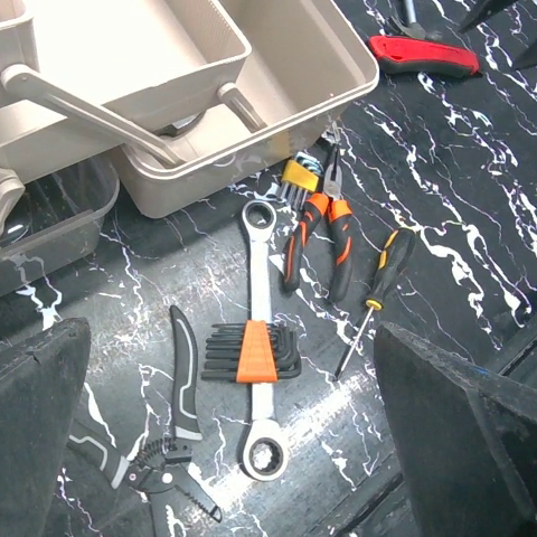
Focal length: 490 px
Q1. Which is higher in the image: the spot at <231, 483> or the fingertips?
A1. In the image, the fingertips appear higher than the spot at <231, 483>.

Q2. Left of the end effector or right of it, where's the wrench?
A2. Right!

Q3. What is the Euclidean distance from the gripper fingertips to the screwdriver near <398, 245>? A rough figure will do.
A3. 35cm, roughly.

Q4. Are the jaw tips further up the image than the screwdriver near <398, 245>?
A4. No.

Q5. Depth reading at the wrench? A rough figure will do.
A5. It's about 37cm away.

